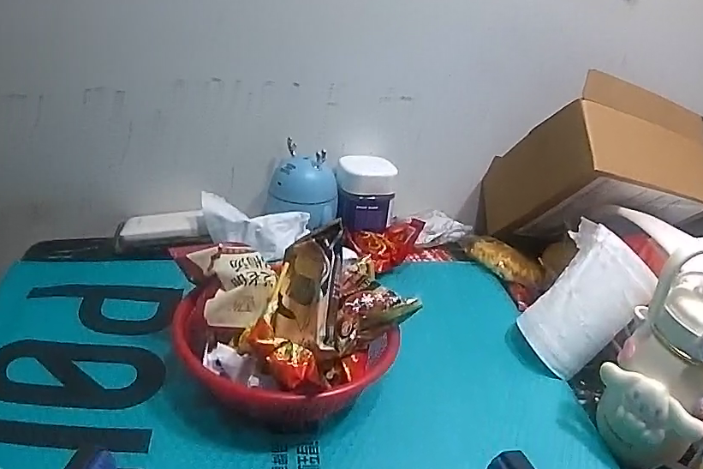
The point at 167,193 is 4.0 centimeters above the table.
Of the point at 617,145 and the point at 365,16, the point at 617,145 is lower.
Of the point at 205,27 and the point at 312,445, the point at 205,27 is higher.
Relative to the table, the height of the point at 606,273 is 10.6 centimeters.
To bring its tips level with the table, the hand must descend 19.6 centimeters.
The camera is 30.0 centimeters above the table.
